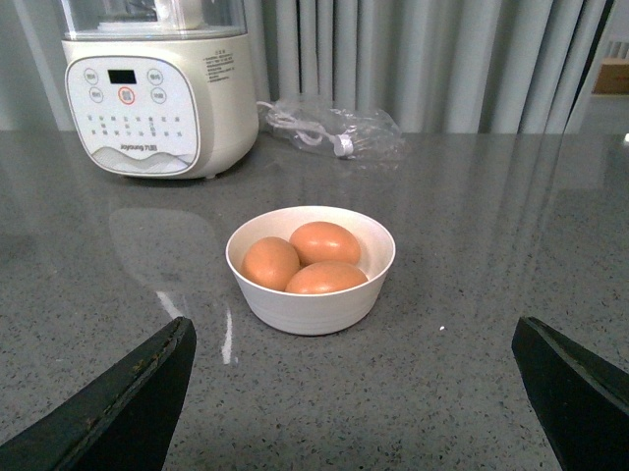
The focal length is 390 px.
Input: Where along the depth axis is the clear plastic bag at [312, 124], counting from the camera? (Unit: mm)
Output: 636 mm
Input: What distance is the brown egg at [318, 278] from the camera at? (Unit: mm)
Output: 250 mm
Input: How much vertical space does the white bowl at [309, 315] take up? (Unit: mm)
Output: 46 mm
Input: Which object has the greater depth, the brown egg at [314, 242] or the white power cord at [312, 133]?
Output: the white power cord
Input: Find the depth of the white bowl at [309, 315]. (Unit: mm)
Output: 243 mm
